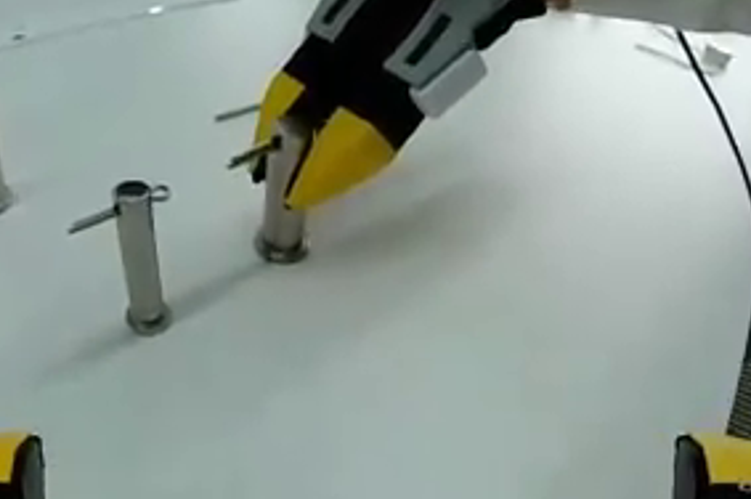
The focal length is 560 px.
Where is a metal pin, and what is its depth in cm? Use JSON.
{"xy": [279, 240], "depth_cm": 25.2}
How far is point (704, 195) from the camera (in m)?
0.380
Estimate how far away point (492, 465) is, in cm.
18.1
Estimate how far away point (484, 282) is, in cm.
26.4
